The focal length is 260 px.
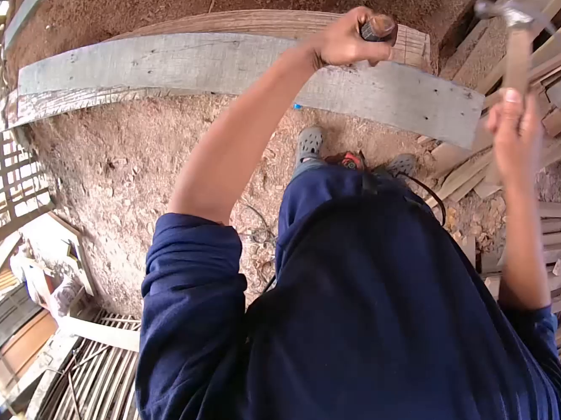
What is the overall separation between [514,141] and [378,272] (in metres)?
0.213

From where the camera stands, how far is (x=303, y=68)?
282mm

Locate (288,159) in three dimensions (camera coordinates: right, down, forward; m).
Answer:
(0.038, -0.265, 1.359)

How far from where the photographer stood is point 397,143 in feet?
3.972

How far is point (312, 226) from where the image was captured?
36.9 cm

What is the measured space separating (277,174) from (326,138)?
33.0cm

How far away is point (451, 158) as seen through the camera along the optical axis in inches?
45.19

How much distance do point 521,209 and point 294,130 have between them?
112.9 centimetres

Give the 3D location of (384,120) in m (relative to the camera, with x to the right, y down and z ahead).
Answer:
(0.169, -0.151, 0.390)

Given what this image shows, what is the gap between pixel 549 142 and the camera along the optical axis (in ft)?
2.340

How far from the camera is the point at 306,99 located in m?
0.406

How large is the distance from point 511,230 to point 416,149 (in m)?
1.102

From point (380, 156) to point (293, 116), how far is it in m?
0.496

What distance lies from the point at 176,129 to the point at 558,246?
292.6cm

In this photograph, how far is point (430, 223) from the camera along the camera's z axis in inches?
12.09

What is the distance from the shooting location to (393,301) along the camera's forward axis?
0.662 ft

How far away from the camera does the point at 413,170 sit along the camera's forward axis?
4.031 feet

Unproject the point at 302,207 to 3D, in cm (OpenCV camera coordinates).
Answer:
(3.7, -0.4, 43.6)
